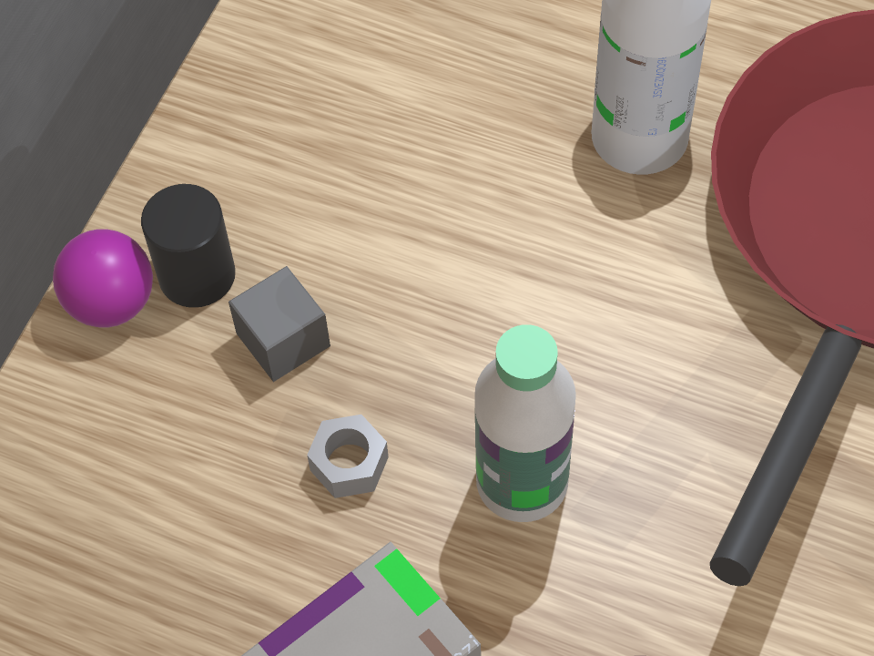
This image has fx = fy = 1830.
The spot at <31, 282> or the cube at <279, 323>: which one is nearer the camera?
the cube at <279, 323>

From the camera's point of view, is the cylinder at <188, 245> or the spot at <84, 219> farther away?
the spot at <84, 219>

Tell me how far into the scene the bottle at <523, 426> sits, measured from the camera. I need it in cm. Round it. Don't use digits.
ninety-one centimetres

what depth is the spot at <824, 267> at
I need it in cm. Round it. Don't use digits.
one hundred eight centimetres

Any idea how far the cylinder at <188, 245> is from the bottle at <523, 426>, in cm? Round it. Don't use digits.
twenty-three centimetres

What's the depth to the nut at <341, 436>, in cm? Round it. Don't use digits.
one hundred two centimetres

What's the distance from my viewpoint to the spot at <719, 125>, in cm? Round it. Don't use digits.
one hundred eight centimetres

